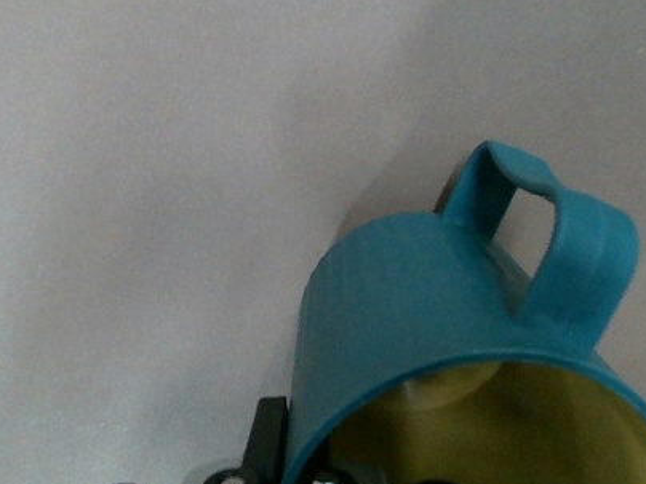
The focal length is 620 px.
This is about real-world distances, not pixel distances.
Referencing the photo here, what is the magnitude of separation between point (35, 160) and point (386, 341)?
13.7 cm

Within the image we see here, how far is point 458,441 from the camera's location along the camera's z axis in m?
0.197

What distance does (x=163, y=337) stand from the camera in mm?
222

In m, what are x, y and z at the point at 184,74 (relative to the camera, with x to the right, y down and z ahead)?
(-0.043, -0.052, 0.190)

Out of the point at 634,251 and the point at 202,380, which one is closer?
the point at 634,251

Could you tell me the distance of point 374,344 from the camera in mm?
127

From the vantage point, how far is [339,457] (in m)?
0.177

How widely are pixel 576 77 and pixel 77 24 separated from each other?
0.507ft

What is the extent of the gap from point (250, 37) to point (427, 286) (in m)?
0.097

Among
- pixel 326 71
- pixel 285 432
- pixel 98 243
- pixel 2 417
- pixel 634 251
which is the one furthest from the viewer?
pixel 2 417

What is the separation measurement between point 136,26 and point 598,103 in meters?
0.146

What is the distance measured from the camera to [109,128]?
0.643ft

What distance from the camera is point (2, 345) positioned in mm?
224

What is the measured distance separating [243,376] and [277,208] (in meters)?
0.065

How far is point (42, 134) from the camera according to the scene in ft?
0.646

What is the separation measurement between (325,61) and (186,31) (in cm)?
4.3

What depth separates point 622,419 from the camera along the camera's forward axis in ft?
0.485

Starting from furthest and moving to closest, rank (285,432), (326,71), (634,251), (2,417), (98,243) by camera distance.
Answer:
(2,417), (98,243), (326,71), (285,432), (634,251)

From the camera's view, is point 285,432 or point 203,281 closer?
point 285,432

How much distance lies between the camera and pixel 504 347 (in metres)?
0.112

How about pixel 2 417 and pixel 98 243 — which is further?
pixel 2 417

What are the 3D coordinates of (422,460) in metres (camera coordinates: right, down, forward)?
(0.030, 0.066, 0.191)

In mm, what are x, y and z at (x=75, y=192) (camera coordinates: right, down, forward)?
(-81, -16, 203)
